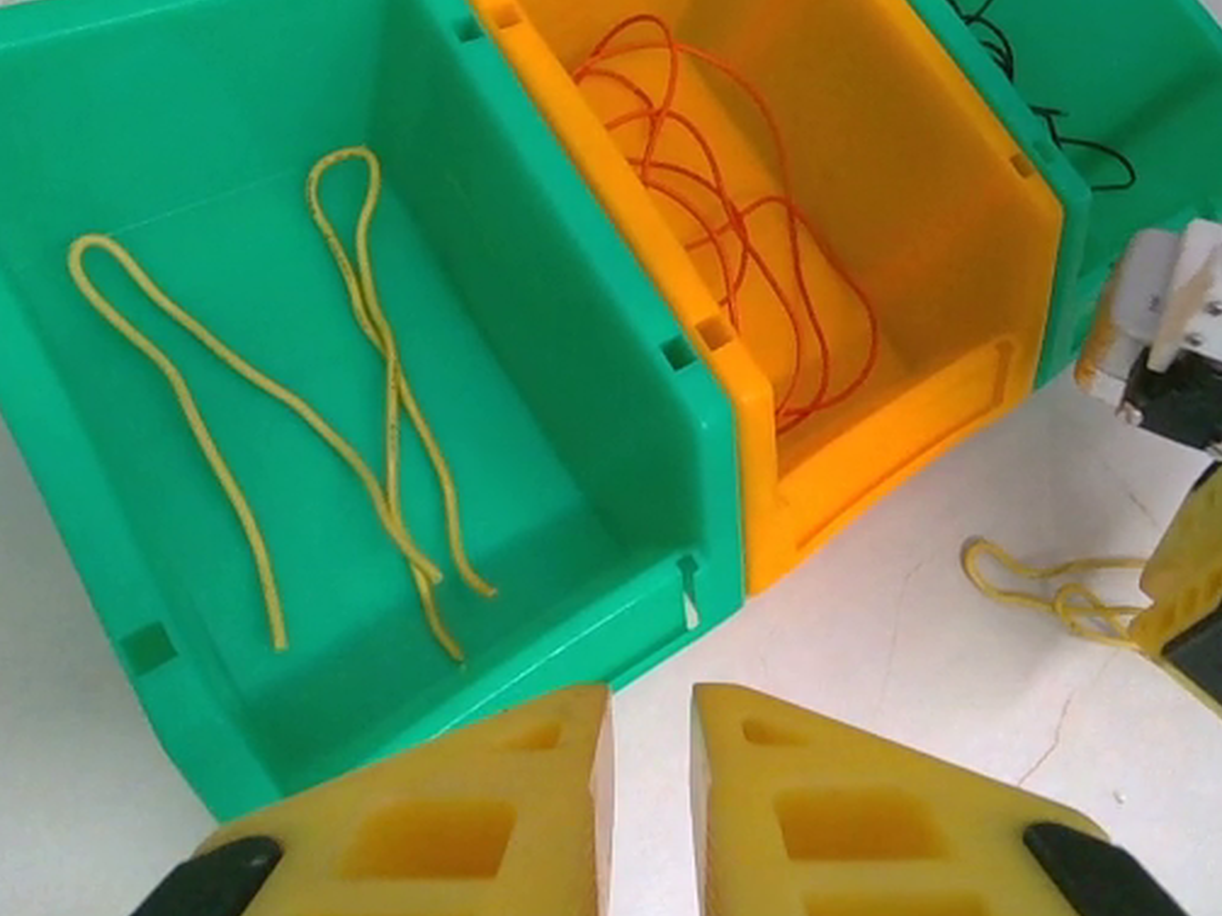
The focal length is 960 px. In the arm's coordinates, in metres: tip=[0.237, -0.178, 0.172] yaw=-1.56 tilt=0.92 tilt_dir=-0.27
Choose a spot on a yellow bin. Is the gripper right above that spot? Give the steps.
Yellow bin: at (929, 227)
Spot straight below the gripper: (425, 778)
Error right in the image ≈ 0.129 m
Error up in the image ≈ 0.152 m
Image right, in the arm's axes = (cos(yaw), sin(yaw)) = (cos(-1.56), sin(-1.56)) = (0.011, -1.000)
Image up, in the arm's axes = (-sin(yaw), cos(yaw)) = (1.000, 0.011)
Move = error right × image right + error up × image up = 0.129 × (0.011, -1.000) + 0.152 × (1.000, 0.011) = (0.153, -0.127) m
New position = tip + move = (0.237, -0.178) + (0.153, -0.127) = (0.390, -0.305) m
Length of the move = √(0.153² + (-0.127)²) = 0.199 m
Lined up (within 0.02 m)? 0.199 ≥ 0.02, so no
